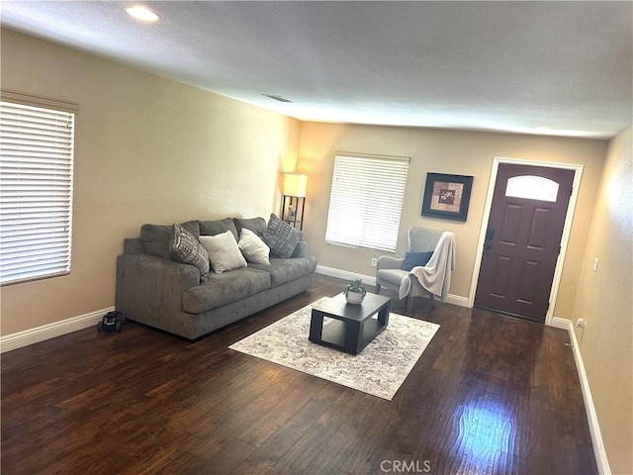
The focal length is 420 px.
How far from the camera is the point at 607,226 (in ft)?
13.2

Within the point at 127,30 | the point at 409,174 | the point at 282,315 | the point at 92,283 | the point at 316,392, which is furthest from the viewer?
the point at 409,174

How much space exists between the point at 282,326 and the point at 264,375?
104 cm

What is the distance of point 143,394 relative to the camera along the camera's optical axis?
9.27 feet

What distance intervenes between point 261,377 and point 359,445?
994 mm

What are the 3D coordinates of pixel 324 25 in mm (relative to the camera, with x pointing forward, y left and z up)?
(2047, -41, 1032)

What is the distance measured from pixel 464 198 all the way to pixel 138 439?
15.8ft

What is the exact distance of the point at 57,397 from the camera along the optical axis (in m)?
2.67

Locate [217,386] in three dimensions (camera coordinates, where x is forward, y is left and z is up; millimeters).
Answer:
(3035, 717, -1074)

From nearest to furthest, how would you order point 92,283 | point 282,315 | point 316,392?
point 316,392, point 92,283, point 282,315

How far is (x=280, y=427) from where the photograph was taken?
8.64ft

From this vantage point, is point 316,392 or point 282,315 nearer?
point 316,392

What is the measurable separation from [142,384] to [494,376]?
2902 mm

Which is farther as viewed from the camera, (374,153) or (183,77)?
(374,153)

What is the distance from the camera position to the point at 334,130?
6.47m

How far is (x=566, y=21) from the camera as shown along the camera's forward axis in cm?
169

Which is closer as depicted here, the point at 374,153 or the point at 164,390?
the point at 164,390

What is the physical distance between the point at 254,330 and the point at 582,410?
9.31ft

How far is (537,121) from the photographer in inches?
163

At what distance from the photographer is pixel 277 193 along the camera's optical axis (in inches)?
256

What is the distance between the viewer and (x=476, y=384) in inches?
139

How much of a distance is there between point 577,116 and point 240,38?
9.74 feet

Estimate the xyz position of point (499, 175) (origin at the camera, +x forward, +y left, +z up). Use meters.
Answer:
(5.56, -2.42, 0.82)
